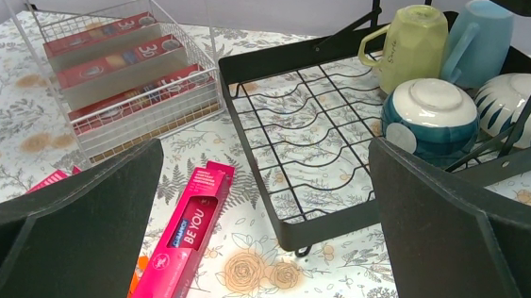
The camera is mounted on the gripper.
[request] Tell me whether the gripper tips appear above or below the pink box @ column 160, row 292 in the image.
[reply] Above.
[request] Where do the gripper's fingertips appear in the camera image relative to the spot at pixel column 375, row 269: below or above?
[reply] Above.
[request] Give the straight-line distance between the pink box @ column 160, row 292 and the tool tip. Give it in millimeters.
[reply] Roughly 245 millimeters.
